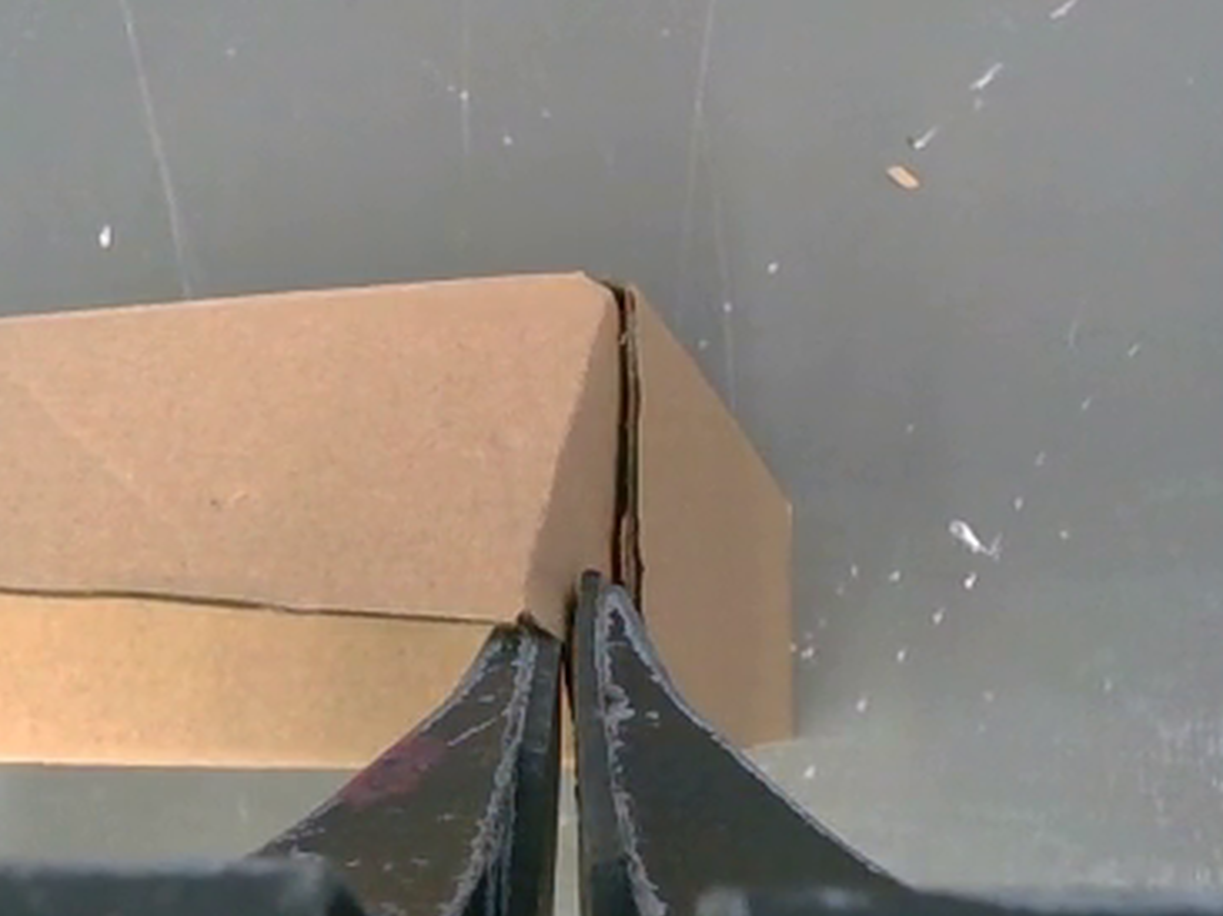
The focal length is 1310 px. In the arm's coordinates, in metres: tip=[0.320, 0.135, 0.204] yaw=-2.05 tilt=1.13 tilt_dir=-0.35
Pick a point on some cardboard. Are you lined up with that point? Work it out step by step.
Cardboard: pixel (198, 533)
Going straight down, the gripper lands at: (766, 688)
Gap right in the image ≈ -0.053 m
Gap up in the image ≈ 0.012 m
Image right, in the arm's axes = (cos(yaw), sin(yaw)) = (cos(-2.05), sin(-2.05)) = (-0.461, -0.887)
Image up, in the arm's axes = (-sin(yaw), cos(yaw)) = (0.887, -0.461)
Move = gap right × image right + gap up × image up = -0.053 × (-0.461, -0.887) + 0.012 × (0.887, -0.461) = (0.035, 0.041) m
New position = tip + move = (0.320, 0.135) + (0.035, 0.041) = (0.355, 0.176) m
Length of the move = √(0.035² + 0.041²) = 0.054 m
Lined up (within 0.02 m)? 0.054 ≥ 0.02, so no
